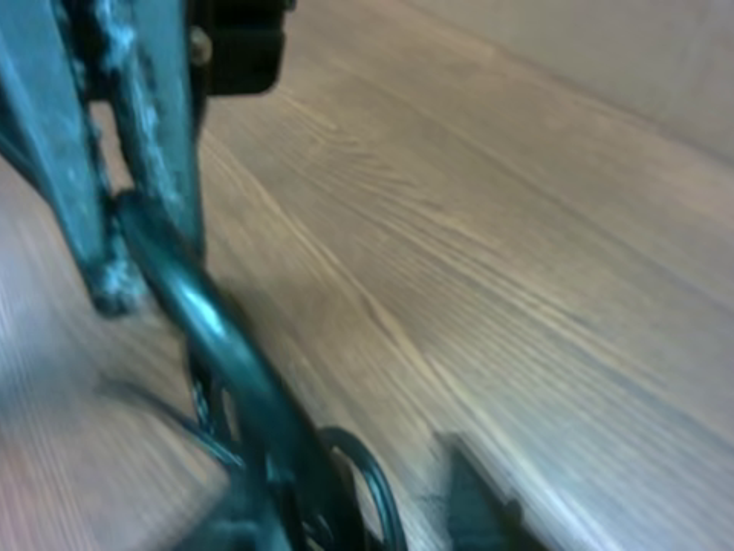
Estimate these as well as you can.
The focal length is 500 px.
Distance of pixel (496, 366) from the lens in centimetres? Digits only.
40.2
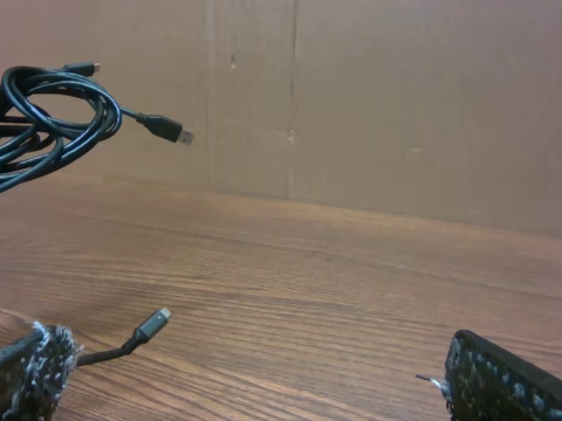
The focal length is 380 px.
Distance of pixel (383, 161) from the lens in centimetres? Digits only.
59.6
